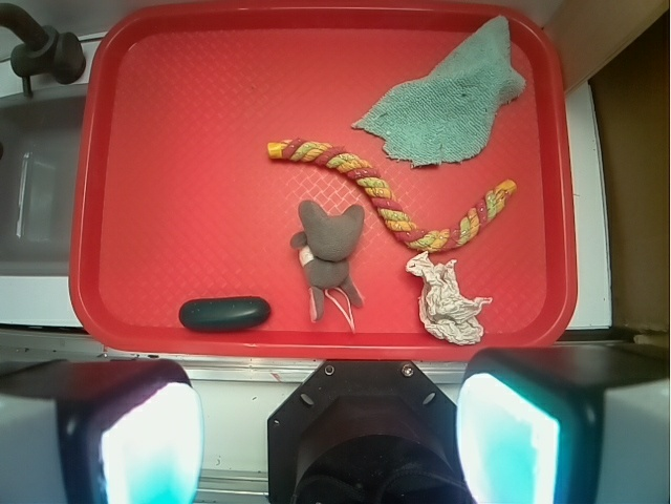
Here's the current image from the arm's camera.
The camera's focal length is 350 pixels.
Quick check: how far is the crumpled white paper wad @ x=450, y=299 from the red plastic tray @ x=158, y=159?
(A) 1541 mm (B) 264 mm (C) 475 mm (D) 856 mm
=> B
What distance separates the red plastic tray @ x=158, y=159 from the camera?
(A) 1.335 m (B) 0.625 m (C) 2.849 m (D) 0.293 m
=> D
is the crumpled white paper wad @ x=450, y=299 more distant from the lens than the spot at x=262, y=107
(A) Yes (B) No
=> B
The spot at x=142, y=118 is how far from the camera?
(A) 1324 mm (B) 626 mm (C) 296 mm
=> C
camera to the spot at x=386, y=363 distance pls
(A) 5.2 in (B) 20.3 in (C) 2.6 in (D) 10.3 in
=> D
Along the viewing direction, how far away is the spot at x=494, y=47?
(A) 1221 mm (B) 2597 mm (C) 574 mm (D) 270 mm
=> D
